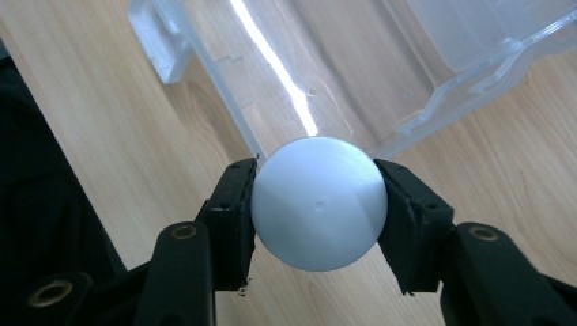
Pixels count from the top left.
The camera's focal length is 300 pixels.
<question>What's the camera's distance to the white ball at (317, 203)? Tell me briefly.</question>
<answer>Looking through the camera, the white ball at (317, 203) is about 8.4 cm away.</answer>
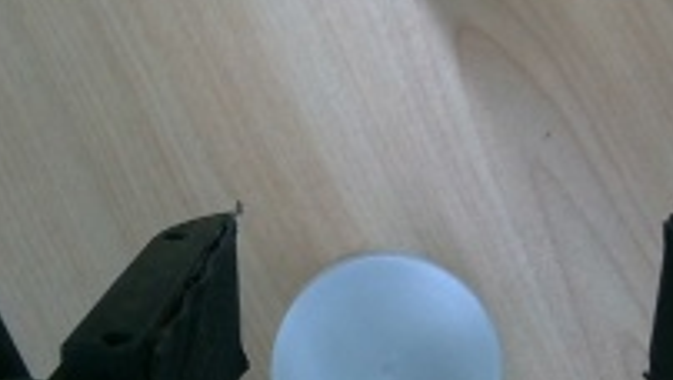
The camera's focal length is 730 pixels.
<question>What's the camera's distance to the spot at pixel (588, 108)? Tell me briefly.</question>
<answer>Looking through the camera, the spot at pixel (588, 108) is about 17.9 cm away.</answer>
